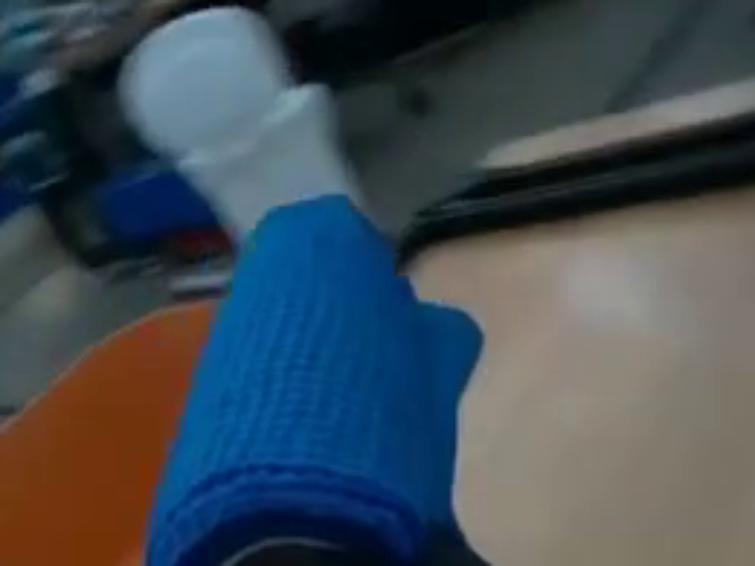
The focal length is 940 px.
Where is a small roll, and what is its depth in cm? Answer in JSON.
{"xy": [312, 462], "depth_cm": 9.7}
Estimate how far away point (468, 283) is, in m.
0.710
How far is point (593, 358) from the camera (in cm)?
54.0
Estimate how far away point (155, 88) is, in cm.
249.8
